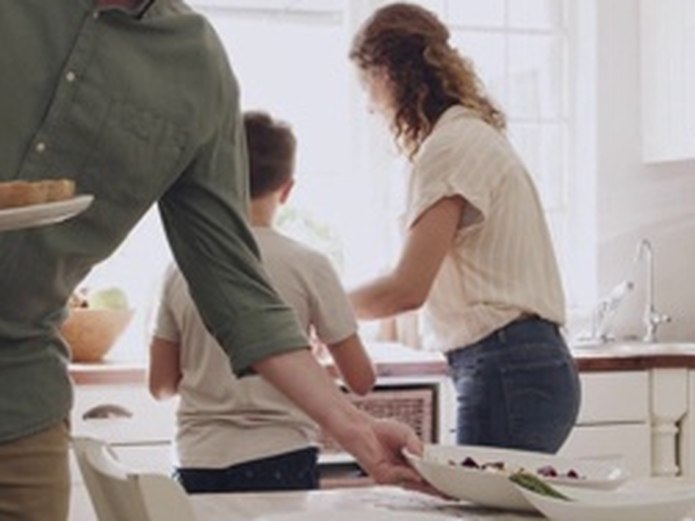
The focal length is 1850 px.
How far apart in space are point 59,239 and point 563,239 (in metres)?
2.73

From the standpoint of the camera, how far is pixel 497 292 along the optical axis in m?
3.21

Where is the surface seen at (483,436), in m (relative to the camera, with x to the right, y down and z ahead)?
(0.23, 0.31, 3.21)

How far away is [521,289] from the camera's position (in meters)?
3.21

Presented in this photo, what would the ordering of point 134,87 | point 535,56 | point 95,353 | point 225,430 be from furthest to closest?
point 535,56 > point 95,353 > point 225,430 > point 134,87

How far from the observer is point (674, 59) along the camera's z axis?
14.8 ft

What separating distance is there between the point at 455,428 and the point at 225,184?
134cm

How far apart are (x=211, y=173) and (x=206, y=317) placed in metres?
0.19

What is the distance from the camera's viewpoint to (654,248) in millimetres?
4696

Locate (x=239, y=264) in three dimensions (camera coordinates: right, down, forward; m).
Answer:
(-0.14, 0.01, 2.37)

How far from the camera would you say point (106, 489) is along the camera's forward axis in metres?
1.86

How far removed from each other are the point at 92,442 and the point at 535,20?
117 inches

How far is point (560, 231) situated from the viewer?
15.6 feet

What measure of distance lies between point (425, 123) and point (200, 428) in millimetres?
681

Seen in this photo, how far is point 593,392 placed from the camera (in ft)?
13.1

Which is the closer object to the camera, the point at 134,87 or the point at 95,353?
the point at 134,87

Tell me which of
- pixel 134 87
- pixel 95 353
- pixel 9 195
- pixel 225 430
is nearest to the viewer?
pixel 9 195

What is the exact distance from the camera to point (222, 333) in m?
2.38

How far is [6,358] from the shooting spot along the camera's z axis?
85.0 inches

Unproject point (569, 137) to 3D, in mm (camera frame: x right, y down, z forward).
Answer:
(572, -320, 4776)

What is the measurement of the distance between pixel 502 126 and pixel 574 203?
1519 mm

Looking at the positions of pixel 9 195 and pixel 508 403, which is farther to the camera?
pixel 508 403
